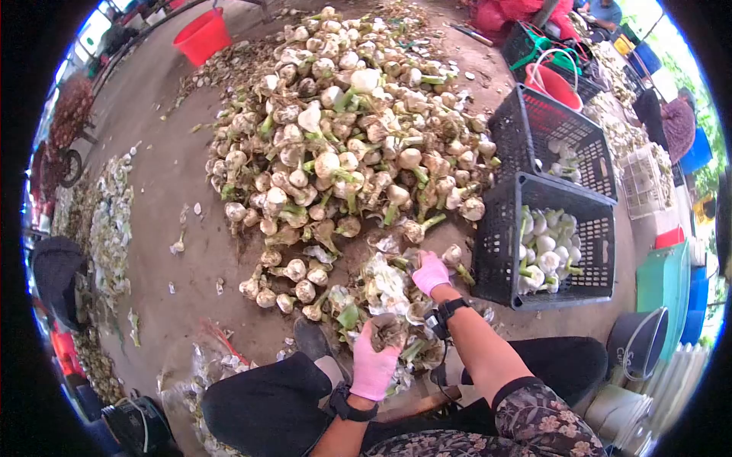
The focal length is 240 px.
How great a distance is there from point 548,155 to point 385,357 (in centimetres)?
86.1

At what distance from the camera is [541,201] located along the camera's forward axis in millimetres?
576

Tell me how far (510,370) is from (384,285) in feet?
1.16

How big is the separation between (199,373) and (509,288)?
3.211 ft

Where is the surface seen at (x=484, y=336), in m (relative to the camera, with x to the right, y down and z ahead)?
(0.165, 0.176, 0.312)

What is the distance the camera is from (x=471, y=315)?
0.37 meters

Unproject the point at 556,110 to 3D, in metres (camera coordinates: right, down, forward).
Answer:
(0.585, -0.379, 0.538)

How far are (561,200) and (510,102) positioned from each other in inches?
12.82

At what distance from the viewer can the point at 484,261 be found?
0.57 meters

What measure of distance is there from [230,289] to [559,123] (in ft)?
4.03

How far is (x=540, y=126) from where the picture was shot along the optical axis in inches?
24.84

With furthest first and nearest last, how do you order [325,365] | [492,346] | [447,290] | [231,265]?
1. [231,265]
2. [325,365]
3. [447,290]
4. [492,346]

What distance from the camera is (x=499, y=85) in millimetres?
756

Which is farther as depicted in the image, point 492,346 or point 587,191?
point 587,191

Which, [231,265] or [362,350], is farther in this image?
[231,265]

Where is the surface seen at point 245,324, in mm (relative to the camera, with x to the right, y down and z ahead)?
(-399, 297, 567)

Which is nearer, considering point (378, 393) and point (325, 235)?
point (378, 393)

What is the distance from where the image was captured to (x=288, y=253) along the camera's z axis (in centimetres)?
62.0

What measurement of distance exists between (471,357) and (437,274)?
19.1 cm

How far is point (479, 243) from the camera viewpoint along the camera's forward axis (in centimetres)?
61.4

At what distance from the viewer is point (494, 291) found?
1.595ft

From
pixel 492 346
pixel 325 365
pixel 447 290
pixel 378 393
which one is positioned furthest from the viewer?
pixel 325 365

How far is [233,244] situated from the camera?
612mm
